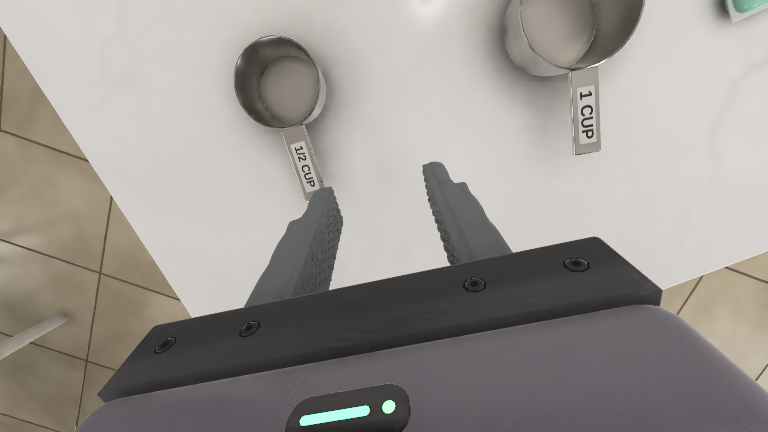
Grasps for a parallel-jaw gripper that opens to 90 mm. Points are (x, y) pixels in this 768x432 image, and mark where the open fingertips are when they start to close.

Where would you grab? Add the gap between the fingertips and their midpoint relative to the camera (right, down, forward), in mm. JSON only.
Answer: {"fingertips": [[255, 126], [313, 39]], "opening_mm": 88, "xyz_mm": [-86, -112, 276]}

